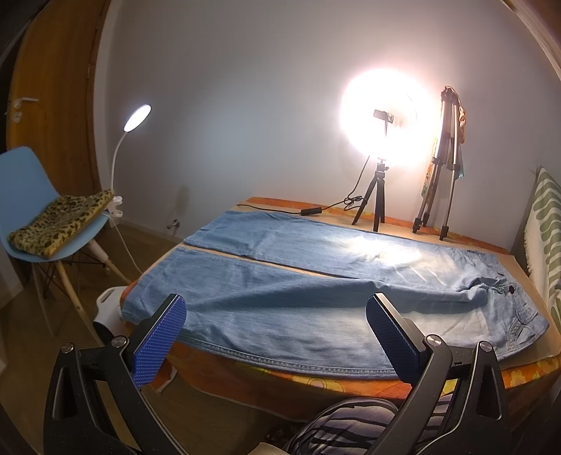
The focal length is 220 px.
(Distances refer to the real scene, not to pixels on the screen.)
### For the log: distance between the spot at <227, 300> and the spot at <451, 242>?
I get 0.661 metres.

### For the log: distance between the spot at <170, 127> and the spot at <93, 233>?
I get 0.603 metres.

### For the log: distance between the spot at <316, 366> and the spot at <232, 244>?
I get 0.326 metres.

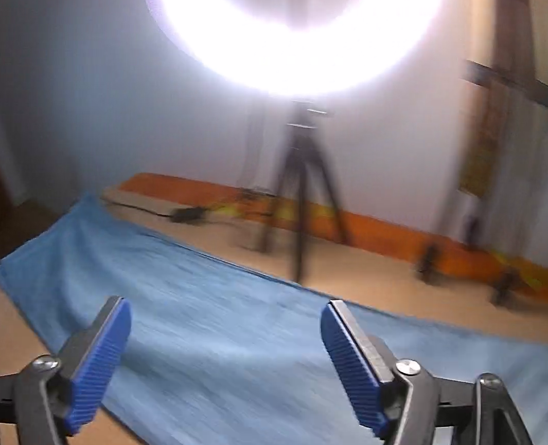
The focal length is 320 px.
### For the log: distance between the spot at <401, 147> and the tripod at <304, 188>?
I get 0.158 metres.

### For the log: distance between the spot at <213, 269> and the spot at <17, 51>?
I get 0.870 metres.

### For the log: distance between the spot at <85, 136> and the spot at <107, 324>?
I get 0.793 metres.

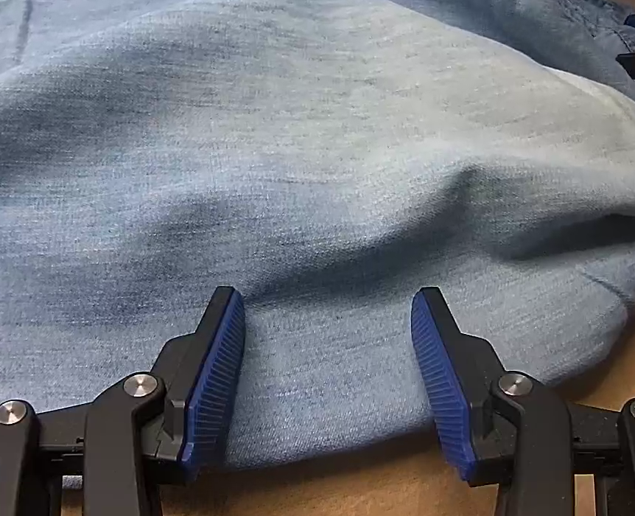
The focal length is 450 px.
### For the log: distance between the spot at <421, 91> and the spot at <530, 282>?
I get 0.080 metres.

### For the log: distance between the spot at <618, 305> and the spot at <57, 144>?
I get 0.194 metres.

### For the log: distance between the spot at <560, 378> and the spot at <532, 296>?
I get 0.029 metres.

